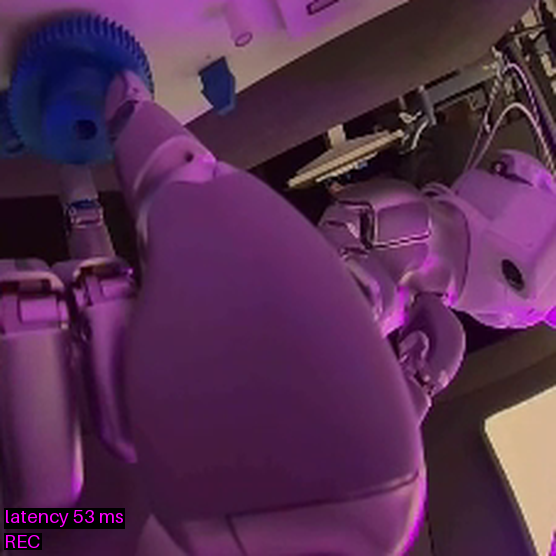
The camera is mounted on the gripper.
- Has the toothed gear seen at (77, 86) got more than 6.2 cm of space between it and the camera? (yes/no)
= yes
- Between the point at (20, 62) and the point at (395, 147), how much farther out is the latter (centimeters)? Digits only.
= 145.6
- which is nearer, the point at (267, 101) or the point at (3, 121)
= point at (3, 121)
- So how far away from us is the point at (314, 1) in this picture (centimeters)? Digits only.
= 14.5
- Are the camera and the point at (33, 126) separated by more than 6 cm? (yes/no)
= yes
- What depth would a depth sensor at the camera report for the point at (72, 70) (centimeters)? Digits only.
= 9.0
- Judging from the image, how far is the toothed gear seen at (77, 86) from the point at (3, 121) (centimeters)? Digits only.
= 4.6
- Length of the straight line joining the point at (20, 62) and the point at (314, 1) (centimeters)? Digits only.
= 13.8
